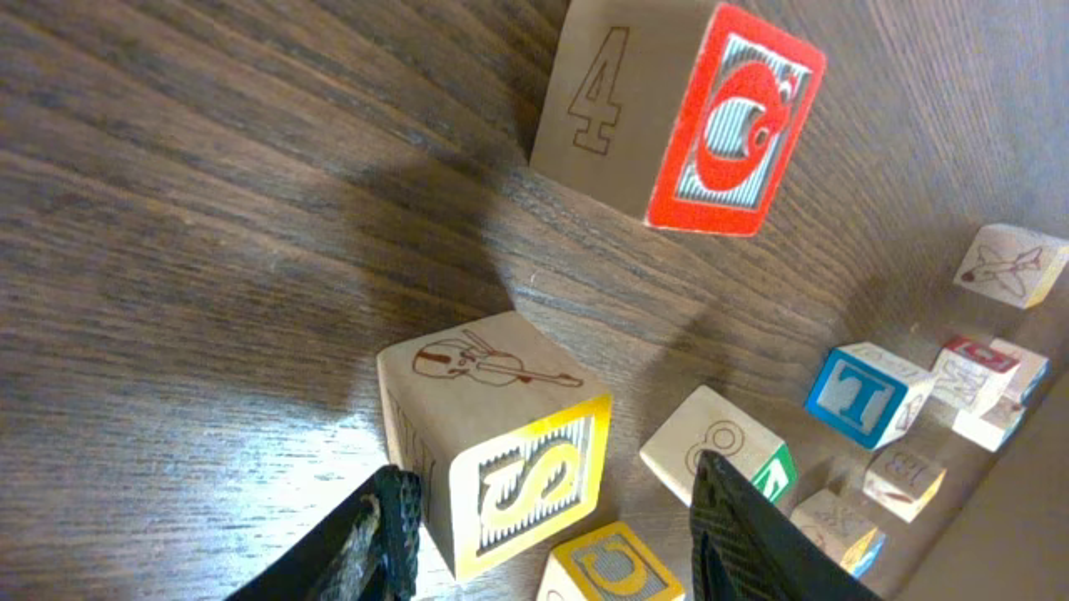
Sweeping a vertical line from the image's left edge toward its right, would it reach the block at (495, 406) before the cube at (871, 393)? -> yes
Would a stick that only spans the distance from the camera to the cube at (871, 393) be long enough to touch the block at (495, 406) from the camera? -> yes
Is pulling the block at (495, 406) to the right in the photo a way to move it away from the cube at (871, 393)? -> no
